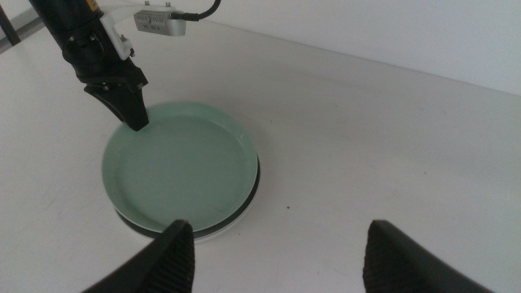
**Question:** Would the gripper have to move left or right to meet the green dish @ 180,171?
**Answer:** left

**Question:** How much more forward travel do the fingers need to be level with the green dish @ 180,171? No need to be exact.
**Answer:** 34 centimeters

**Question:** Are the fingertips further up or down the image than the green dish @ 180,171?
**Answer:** down

